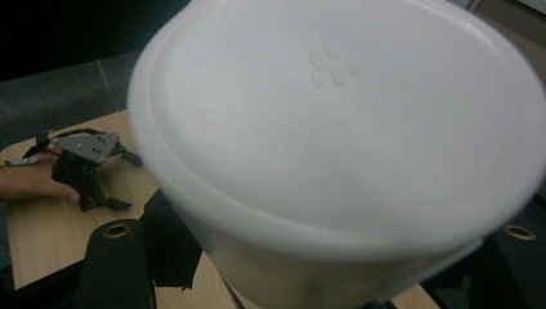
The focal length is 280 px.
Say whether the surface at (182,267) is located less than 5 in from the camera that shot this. yep
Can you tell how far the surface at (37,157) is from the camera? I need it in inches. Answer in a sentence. I'd say 16.5 in.
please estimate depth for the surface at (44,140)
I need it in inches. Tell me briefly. Close to 16.6 in.
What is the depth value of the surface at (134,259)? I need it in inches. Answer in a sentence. I'd say 2.6 in.
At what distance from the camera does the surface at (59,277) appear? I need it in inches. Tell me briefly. Estimated at 15.5 in.
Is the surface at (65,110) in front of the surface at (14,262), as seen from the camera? nope
